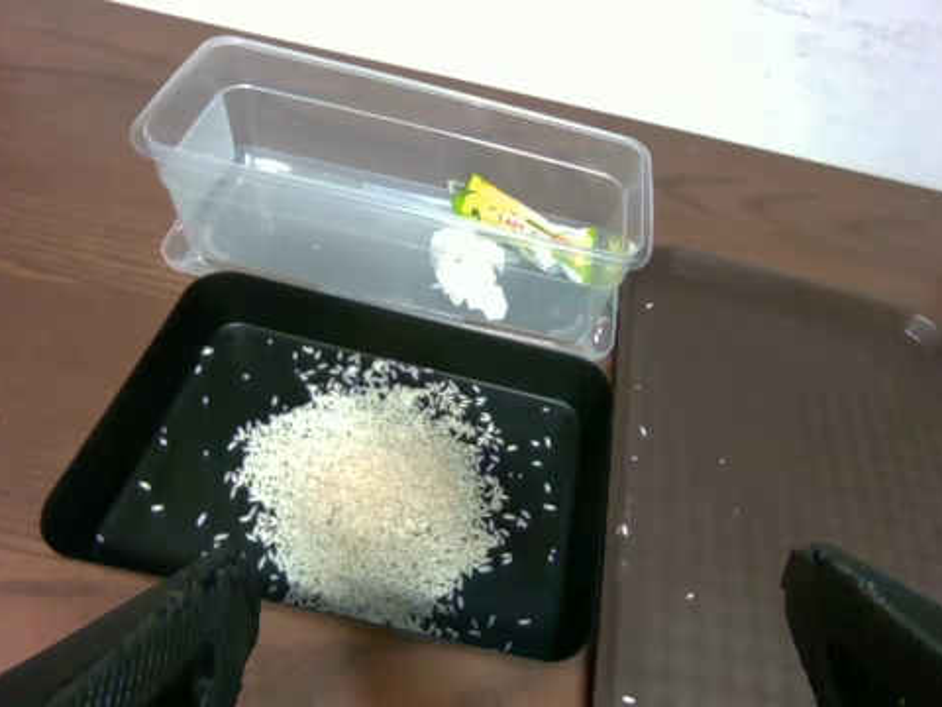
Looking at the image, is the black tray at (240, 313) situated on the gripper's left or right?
left
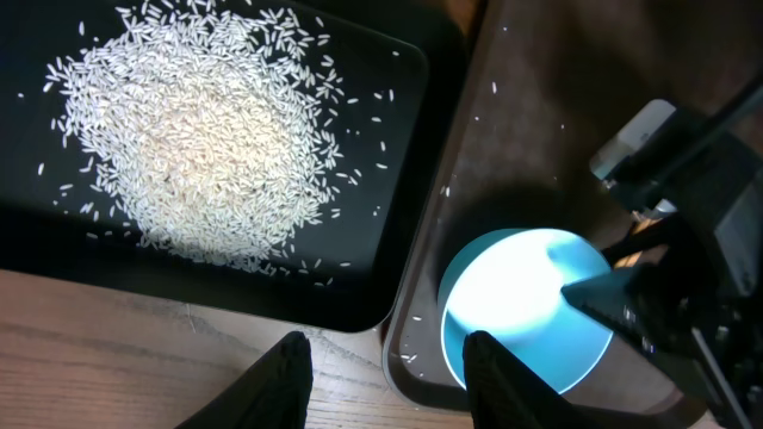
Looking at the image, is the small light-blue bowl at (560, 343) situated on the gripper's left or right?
right
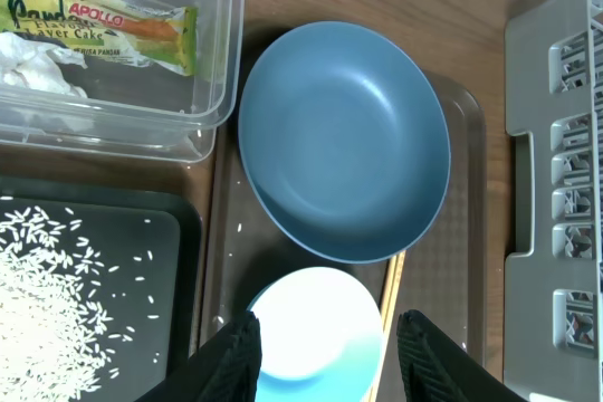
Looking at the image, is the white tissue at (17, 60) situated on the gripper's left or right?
left
